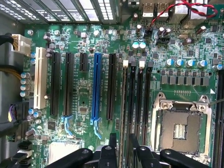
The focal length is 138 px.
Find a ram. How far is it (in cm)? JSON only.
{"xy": [122, 112], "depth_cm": 19.1}
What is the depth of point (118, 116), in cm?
19.4
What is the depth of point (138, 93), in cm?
18.8
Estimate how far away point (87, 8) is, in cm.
15.9
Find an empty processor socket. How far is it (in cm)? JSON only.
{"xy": [180, 127], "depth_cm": 18.5}
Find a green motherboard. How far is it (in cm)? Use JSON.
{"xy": [84, 94], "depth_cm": 19.9}
